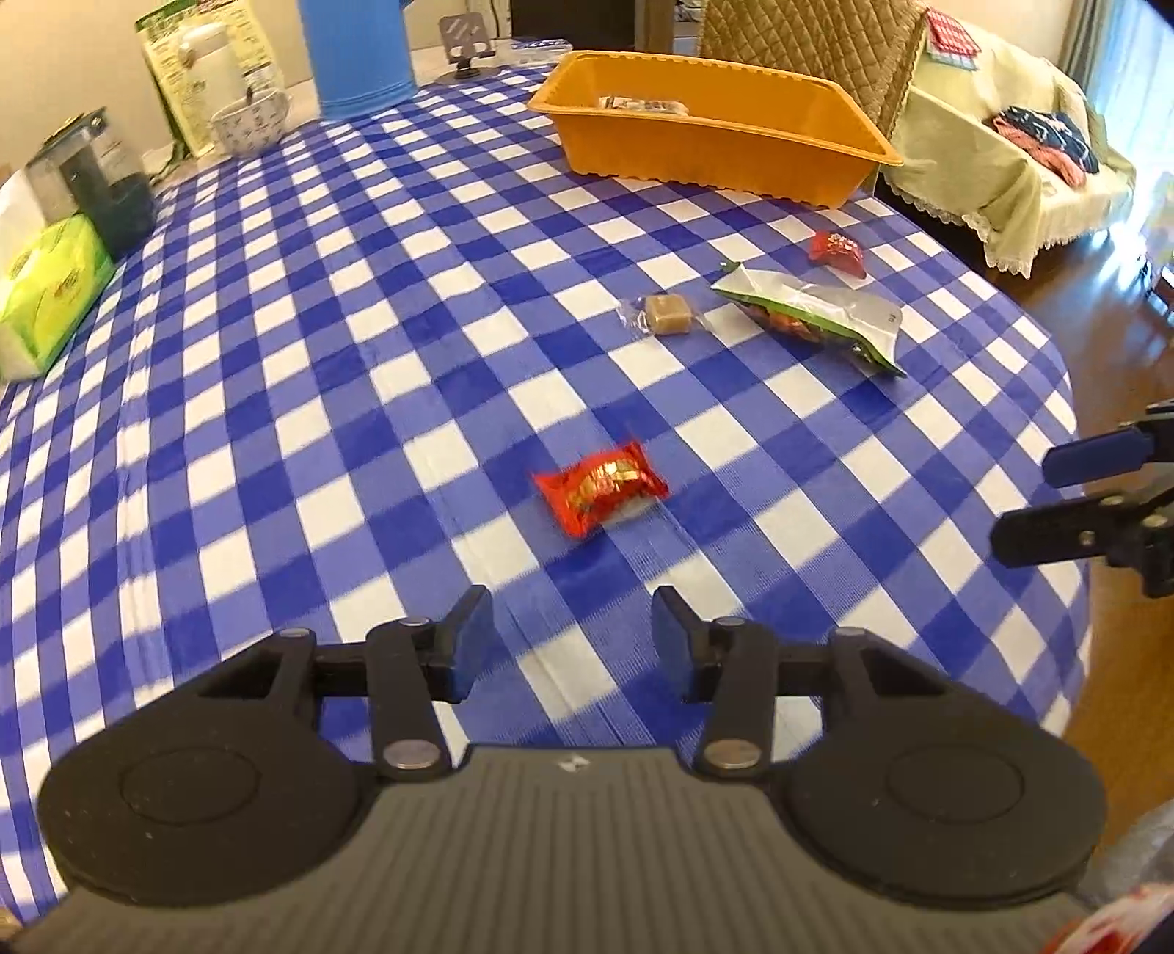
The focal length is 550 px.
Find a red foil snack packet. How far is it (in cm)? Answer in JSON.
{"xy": [588, 492], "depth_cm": 20.3}
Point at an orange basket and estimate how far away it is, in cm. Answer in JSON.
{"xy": [760, 130], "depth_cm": 30.2}
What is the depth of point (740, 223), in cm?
34.3
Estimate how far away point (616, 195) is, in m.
0.37
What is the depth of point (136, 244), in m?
0.40
